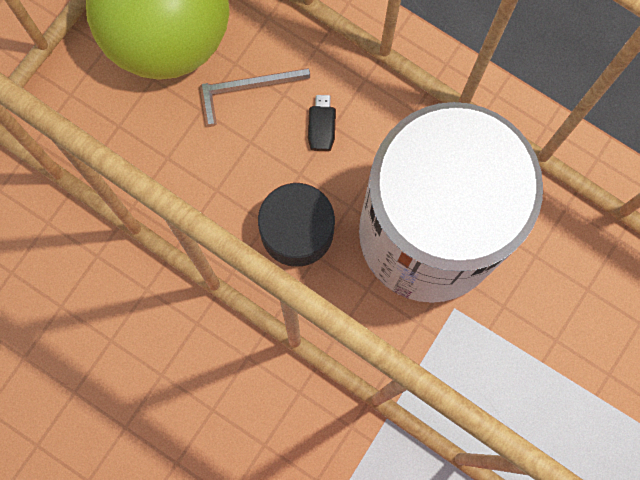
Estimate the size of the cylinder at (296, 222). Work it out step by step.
Actual size ≈ 4.2 cm
Opposite edges: (296, 183), (296, 266)
Size in pixels = 266 − 183 = 83 px
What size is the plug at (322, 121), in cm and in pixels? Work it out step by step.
Actual size ≈ 3.1 cm
Opposite edges: (322, 95), (322, 150)
Size in pixels = 150 − 95 = 55 px
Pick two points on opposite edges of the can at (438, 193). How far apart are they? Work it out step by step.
Actual size ≈ 7.2 cm
Opposite edges: (384, 139), (504, 259)
Size in pixels = √((504 − 384)² + (259 − 139)²) = 170 px
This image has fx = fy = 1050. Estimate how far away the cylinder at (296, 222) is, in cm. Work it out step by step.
Distance from the camera = focal length × actual size / size in pixels = 1050 × 4.2 / 83 = 53.1 cm
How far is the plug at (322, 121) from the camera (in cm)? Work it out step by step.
Distance from the camera = focal length × actual size / size in pixels = 1050 × 3.1 / 55 = 59.2 cm
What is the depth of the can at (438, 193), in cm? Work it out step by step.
Distance from the camera = focal length × actual size / size in pixels = 1050 × 7.2 / 170 = 44.5 cm
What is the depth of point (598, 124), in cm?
123.5
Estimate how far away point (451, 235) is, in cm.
43.8
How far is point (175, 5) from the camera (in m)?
0.506
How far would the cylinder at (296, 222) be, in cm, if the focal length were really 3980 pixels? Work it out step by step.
Distance from the camera = focal length × actual size / size in pixels = 3980 × 4.2 / 83 = 201.4 cm
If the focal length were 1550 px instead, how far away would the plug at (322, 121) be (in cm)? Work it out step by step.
Distance from the camera = focal length × actual size / size in pixels = 1550 × 3.1 / 55 = 87.4 cm
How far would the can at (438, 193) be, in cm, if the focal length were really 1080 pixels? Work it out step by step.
Distance from the camera = focal length × actual size / size in pixels = 1080 × 7.2 / 170 = 45.7 cm
